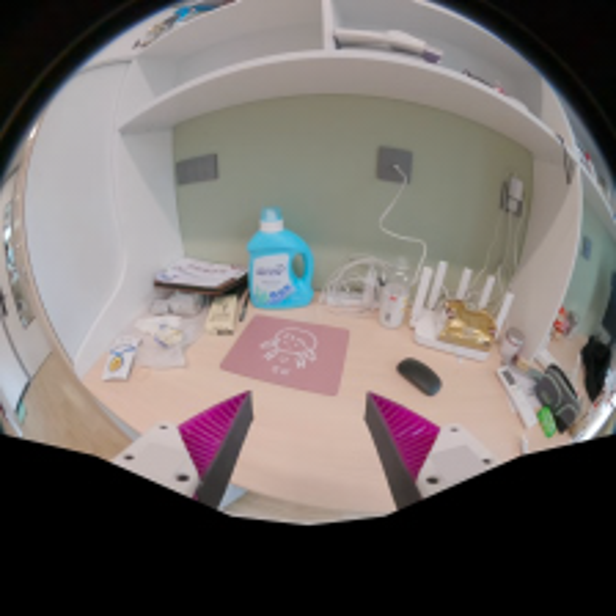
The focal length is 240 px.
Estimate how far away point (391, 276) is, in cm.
55.2
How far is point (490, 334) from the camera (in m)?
0.45
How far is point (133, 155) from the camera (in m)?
0.44
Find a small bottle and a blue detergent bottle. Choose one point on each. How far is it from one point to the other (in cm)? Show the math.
Small bottle: pixel (394, 295), depth ≈ 55.4 cm
Blue detergent bottle: pixel (273, 284), depth ≈ 63.5 cm
Difference in the image plane ≈ 30.2 cm
Depth difference = 63.5 - 55.4 = 8.1 cm
Distance = √(difference in the image plane² + depth difference²) = √(30.2² + 8.1²) = 31.3 cm
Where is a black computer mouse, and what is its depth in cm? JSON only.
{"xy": [413, 369], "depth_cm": 46.0}
